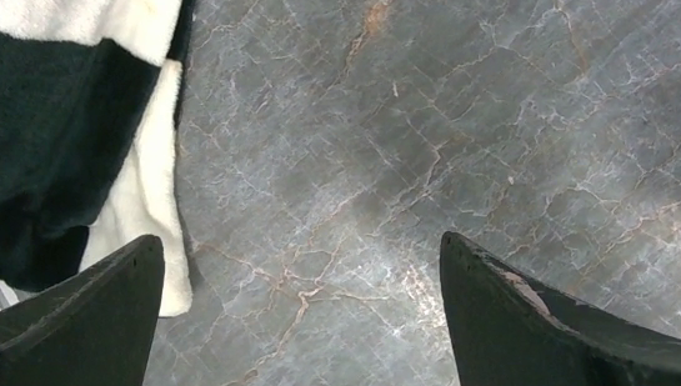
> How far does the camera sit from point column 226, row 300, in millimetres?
It's roughly 302 mm from the lens.
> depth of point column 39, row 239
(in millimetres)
Looks like 284 mm.
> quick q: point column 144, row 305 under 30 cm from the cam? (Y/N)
Y
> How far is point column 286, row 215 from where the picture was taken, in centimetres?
The depth is 28.8 cm.
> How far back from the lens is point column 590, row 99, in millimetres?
I'd say 259 mm.
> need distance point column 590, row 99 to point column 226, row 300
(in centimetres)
Around 21.3 cm.
